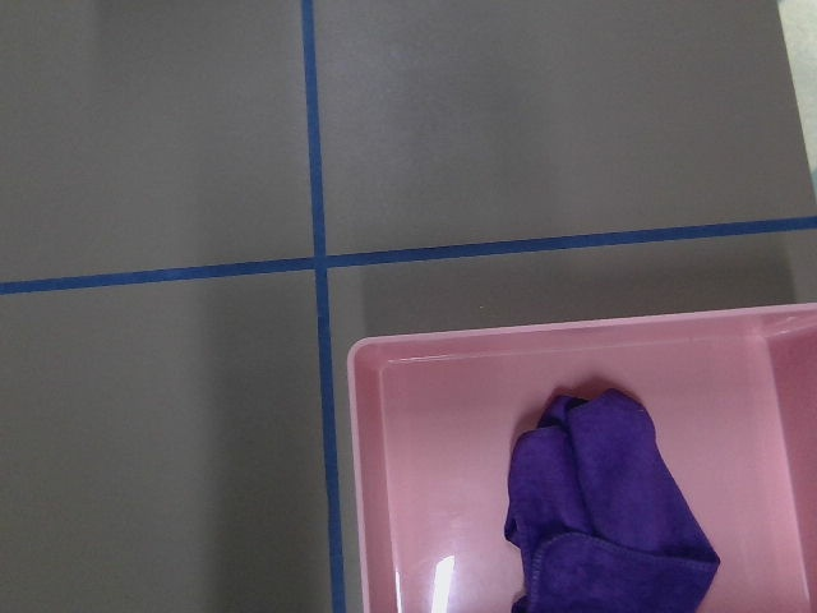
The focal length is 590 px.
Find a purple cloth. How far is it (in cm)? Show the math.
Pixel: (603, 526)
Endpoints: (509, 501), (684, 501)
Span in pixels = 684 - 509 = 175 px
Real span ≈ 12.6 cm
Depth = focal length * real span / span in pixels = 590 * 12.6 / 175 = 42.5 cm
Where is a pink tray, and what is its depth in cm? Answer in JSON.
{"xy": [724, 379], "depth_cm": 45.2}
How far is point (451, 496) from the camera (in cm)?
44.8
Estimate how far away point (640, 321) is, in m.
0.366
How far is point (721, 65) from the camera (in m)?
0.489
